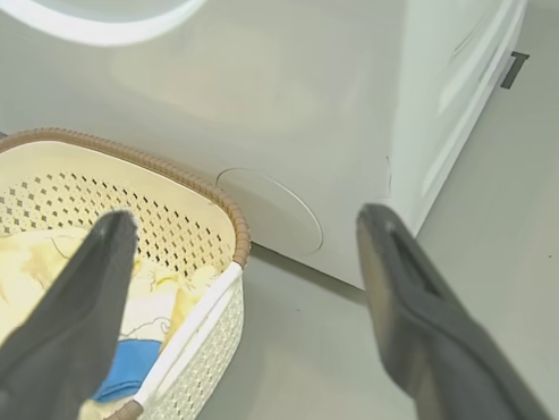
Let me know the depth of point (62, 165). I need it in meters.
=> 0.535 meters, roughly.
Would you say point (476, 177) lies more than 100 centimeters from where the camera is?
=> No
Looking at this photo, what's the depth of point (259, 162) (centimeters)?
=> I'd say 45.4 centimeters.
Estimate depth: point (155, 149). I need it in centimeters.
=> Roughly 52.2 centimeters from the viewpoint.
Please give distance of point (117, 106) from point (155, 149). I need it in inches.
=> Close to 2.1 inches.
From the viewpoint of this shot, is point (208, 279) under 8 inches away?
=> No
